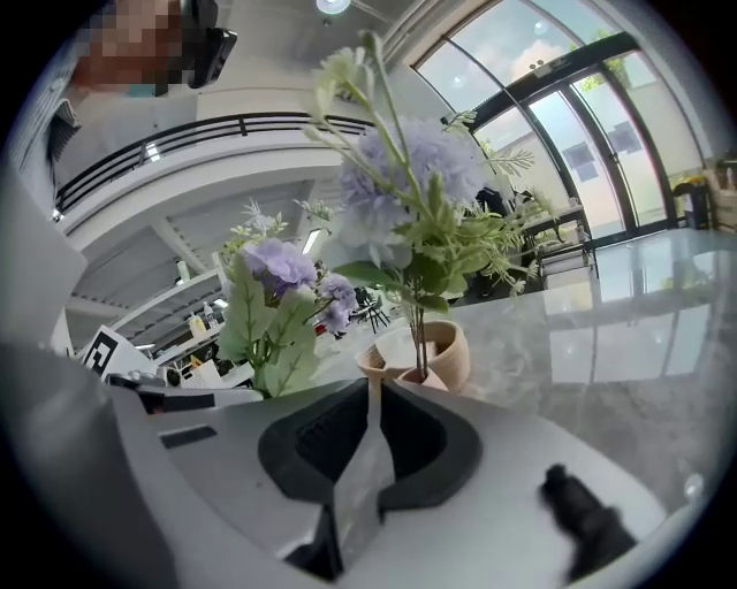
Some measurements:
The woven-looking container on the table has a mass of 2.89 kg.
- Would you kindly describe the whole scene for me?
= This is a fisheye view from a gripper over a shiny, grey marbled surface, with purple flowers and green leaves in front of it. Behind them is a bright indoor space with an upper level edged by a dark railing. Large dark-framed windows and glass doors let in daylight on the right.
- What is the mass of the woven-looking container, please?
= The woven-looking container has a mass of 2.89 kg.
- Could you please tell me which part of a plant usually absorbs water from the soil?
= The roots usually absorb water from the soil.
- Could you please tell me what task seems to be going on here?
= A gripper seems to be handling or arranging artificial-looking flowers on a table.
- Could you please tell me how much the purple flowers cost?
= I can't tell from the photo.
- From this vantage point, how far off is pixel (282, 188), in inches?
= 83.4
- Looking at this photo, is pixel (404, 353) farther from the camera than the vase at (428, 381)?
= yes
